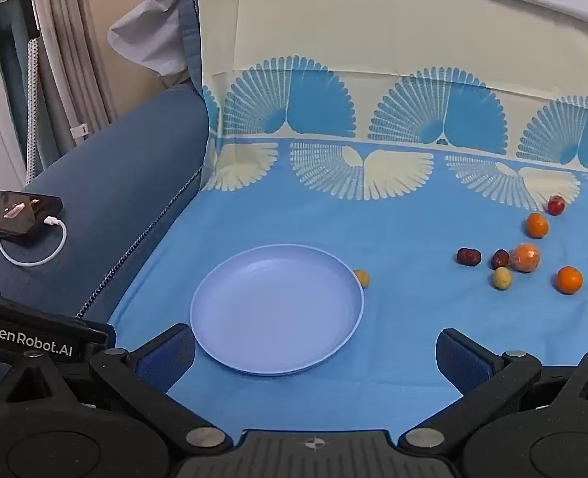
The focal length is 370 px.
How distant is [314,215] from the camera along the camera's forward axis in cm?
58.4

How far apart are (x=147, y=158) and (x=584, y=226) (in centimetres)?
71.7

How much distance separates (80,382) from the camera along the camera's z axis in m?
0.078

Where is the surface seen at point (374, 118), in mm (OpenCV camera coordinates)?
(151, -231, 671)

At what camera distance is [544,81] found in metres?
0.548

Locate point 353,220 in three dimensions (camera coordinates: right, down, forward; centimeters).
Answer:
(9.1, -2.9, 56.2)

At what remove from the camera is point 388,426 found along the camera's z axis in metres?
0.302

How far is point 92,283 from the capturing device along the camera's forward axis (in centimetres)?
41.7

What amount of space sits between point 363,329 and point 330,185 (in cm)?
30.9

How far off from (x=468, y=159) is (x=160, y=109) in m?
0.601

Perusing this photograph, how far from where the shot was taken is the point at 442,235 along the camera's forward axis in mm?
509

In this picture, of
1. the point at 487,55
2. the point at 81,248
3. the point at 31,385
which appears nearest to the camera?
the point at 31,385

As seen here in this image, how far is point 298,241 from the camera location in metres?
0.540

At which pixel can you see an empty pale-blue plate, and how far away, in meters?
[277, 314], 0.426 meters

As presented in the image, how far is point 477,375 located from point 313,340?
30.6 centimetres

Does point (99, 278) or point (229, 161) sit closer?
point (99, 278)

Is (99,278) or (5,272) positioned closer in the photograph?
(5,272)

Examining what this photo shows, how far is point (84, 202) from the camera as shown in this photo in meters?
0.428

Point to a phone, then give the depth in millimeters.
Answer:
(13, 213), 358 millimeters
